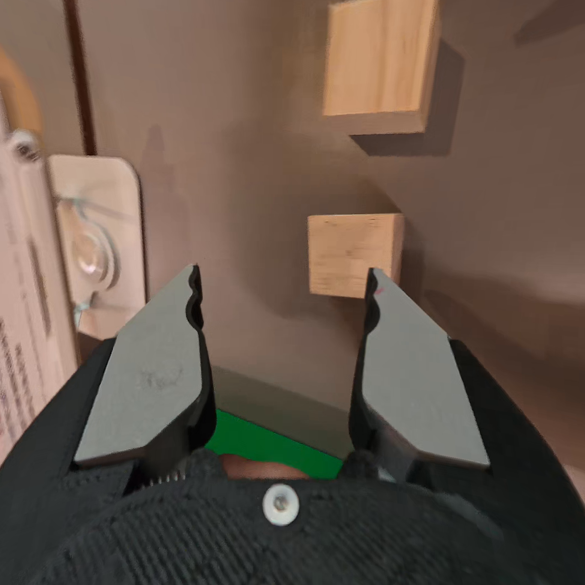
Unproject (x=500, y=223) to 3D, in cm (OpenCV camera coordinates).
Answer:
(12.8, -4.3, 19.2)

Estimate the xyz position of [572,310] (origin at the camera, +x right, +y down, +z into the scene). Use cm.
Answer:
(16.8, 1.1, 18.7)

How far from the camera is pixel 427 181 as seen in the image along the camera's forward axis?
20.2 centimetres

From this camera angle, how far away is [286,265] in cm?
26.1

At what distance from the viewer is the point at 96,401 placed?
6.9 centimetres

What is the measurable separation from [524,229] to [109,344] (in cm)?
22.5

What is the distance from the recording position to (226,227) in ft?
0.908

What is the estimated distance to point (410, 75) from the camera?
151 millimetres

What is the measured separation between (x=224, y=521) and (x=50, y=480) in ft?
0.115

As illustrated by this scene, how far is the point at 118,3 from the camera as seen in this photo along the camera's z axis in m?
0.267

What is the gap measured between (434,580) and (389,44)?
0.648ft

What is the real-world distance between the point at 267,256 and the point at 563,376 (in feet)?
0.732

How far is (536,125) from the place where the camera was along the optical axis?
0.174m

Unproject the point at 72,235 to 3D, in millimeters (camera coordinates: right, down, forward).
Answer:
(-272, -70, 364)

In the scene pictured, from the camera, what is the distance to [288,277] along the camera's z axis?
0.263 m

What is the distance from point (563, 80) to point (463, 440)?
0.205 meters

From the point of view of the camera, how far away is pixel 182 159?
0.280m
